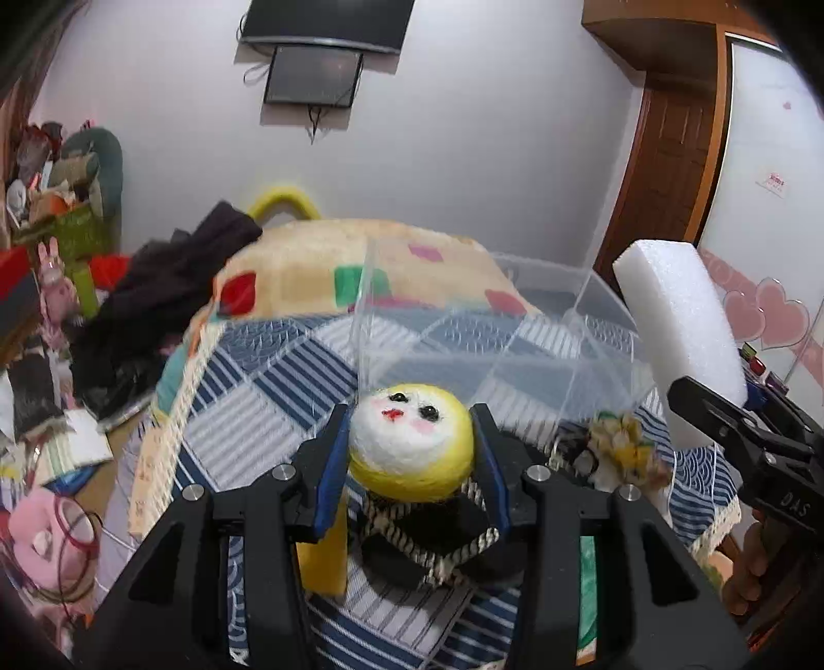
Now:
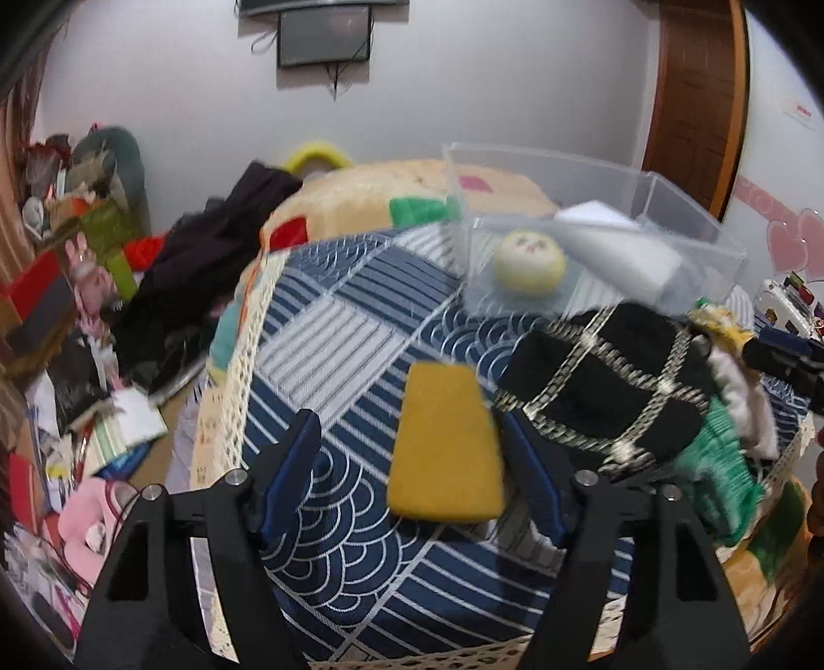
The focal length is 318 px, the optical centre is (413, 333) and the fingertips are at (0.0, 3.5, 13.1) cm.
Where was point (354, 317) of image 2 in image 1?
[265, 407]
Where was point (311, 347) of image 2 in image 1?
[227, 429]
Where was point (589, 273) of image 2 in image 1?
[494, 378]
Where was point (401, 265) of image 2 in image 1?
[313, 361]
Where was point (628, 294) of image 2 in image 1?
[531, 399]
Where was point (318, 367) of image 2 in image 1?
[230, 449]
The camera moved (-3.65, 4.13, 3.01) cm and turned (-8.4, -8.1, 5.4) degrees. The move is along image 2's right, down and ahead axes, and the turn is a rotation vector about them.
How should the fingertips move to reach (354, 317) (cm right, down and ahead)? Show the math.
In image 1: (265, 407)
Lens distortion: too large to triangulate
Estimated depth ≈ 20.1 cm
Right of the camera = (x − centre x) × depth ÷ focal length = (354 − 413) × 20.1 ÷ 318 = -3.7 cm
Down from the camera = (y − centre y) × depth ÷ focal length = (317 − 333) × 20.1 ÷ 318 = -1.0 cm
From the fingertips = (right, down, depth) − fingertips = (-3.7, -1.0, 20.1) − (0.0, 3.5, 13.1) = (-3.7, -4.5, 7.0) cm
Between the fingers? no
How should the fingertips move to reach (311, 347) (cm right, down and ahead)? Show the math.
In image 1: (227, 429)
Lens distortion: too large to triangulate
Estimated depth ≈ 18.6 cm
Right of the camera ≈ -6.2 cm
Down from the camera ≈ 0.8 cm
From the fingertips = (right, down, depth) − fingertips = (-6.2, 0.8, 18.6) − (0.0, 3.5, 13.1) = (-6.2, -2.7, 5.5) cm
Between the fingers? no
